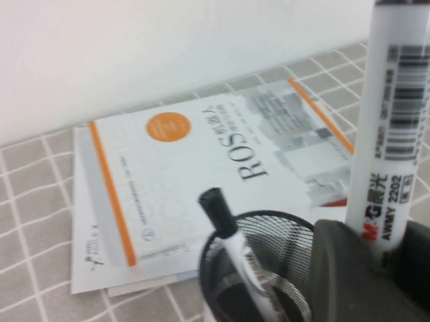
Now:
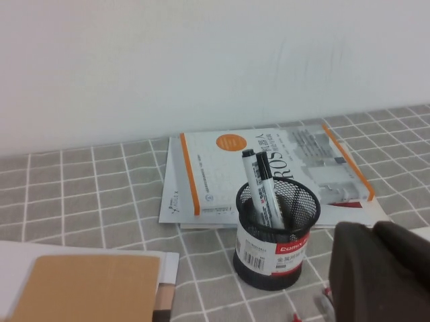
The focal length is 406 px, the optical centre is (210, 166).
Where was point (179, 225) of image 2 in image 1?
[105, 291]
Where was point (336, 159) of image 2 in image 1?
[318, 132]
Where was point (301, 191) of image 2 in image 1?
[302, 230]
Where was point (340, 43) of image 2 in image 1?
out of view
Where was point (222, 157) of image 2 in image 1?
[157, 154]
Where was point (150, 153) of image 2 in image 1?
[45, 160]
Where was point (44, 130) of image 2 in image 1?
out of view
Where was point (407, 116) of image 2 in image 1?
hidden
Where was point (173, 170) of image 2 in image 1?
[85, 187]
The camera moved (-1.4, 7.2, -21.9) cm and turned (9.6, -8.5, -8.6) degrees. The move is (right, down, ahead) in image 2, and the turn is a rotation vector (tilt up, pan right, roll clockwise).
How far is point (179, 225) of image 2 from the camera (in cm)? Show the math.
Match in image 1: (105, 291)
Lens distortion: small
Corrected for the turn = (105, 291) rotated by (-9.6, 8.5, 8.6) degrees = (139, 351)
Disparity in y = 351 - 225 = 126 px
Pixels from centre = 351 - 166 = 185 px
Depth = (focal length × move down - pixels from centre × move ahead) / disparity = (406 × 7.2 - 185 × (-21.9)) / 126 = (2923.2 - (-4051.5)) / 126 = 6974.7 / 126 = 55.4 cm
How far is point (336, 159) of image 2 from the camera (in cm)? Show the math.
Match in image 1: (318, 132)
Lens distortion: small
Corrected for the turn = (318, 132) rotated by (-9.6, 8.5, 8.6) degrees = (385, 222)
Disparity in y = 222 - 159 = 63 px
Pixels from centre = 222 - 166 = 56 px
Depth = (focal length × move down - pixels from centre × move ahead) / disparity = (406 × 7.2 - 56 × (-21.9)) / 63 = (2923.2 - (-1226.4)) / 63 = 4149.6 / 63 = 65.9 cm
